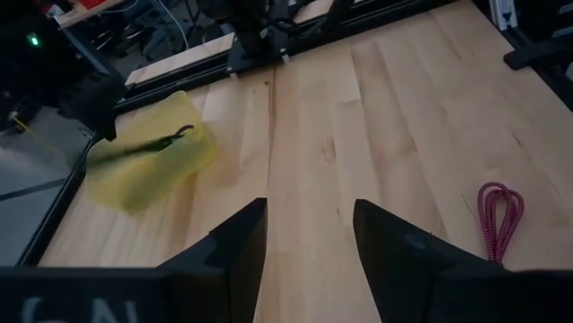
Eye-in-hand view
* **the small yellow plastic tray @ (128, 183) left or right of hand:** Left.
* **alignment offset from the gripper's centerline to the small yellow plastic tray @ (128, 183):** 238 millimeters to the left, 110 millimeters down.
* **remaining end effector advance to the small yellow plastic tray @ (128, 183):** 277 millimeters.
